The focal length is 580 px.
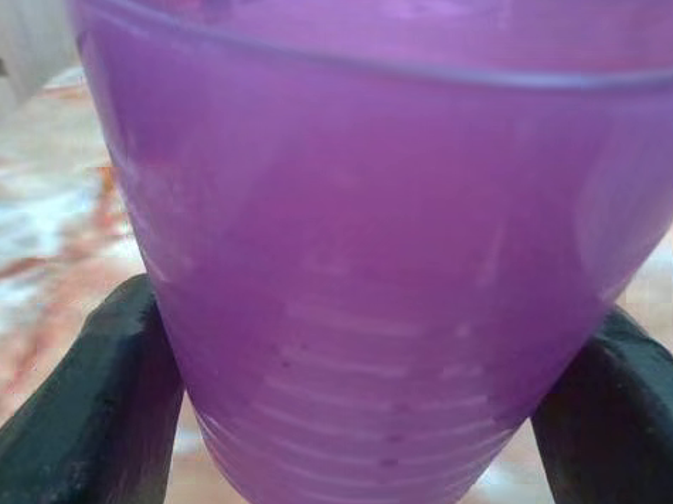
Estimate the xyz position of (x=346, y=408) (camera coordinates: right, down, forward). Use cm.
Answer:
(0.1, 1.7, 6.3)

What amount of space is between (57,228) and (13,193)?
0.06 m

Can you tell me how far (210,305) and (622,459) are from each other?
0.167ft

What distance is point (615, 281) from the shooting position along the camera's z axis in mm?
63

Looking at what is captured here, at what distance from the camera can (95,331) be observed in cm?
7.0

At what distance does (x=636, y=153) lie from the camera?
50mm

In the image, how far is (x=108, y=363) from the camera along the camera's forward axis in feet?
0.21

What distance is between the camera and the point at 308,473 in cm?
7.5

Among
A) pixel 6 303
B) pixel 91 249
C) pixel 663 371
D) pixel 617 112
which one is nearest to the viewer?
pixel 617 112

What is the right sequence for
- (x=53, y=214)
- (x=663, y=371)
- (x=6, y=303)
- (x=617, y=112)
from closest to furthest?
(x=617, y=112), (x=663, y=371), (x=6, y=303), (x=53, y=214)

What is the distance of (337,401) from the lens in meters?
0.06

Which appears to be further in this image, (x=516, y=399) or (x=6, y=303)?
(x=6, y=303)

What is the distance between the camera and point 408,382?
0.197 feet

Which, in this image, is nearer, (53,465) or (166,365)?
(53,465)

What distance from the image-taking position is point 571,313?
62 millimetres

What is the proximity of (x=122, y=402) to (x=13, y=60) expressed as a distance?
93.7 cm

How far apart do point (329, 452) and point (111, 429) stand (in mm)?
26

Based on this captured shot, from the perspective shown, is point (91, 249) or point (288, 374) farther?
point (91, 249)

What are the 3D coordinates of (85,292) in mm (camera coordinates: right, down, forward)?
(-98, 16, 219)

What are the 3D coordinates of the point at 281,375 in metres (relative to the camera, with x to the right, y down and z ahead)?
(-0.006, 0.014, 0.062)

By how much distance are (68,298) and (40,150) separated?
7.15 inches

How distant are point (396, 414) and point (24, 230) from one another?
0.26 m

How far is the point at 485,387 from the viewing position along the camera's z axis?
6.4cm
